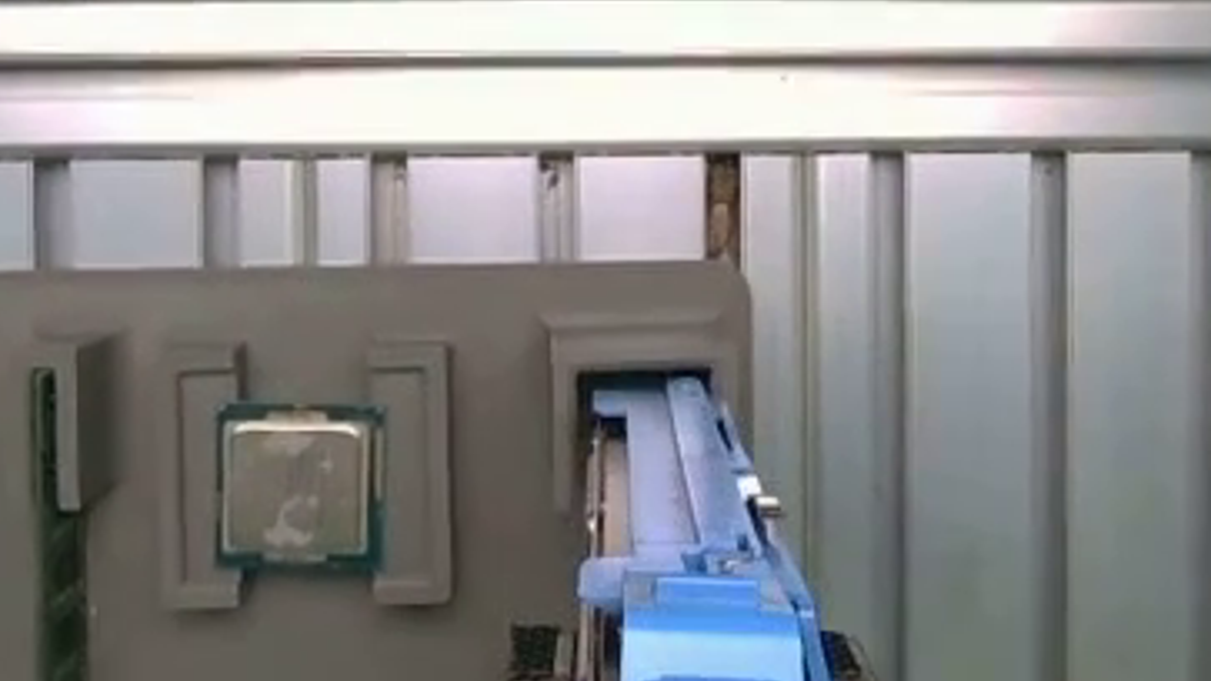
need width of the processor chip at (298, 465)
That'd be about 3.5 cm.
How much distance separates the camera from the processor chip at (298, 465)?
29.2 cm or so.
